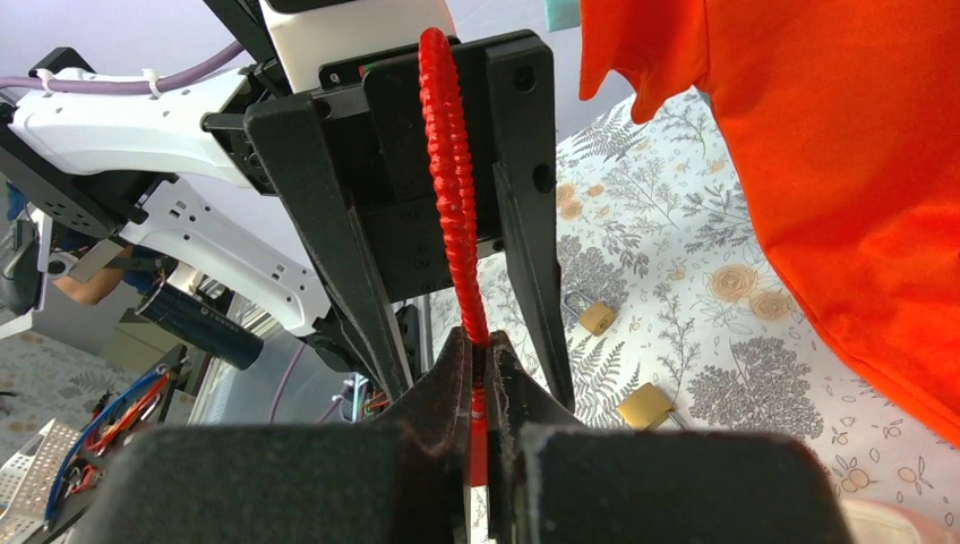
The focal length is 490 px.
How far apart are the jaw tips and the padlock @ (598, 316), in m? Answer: Roughly 0.358 metres.
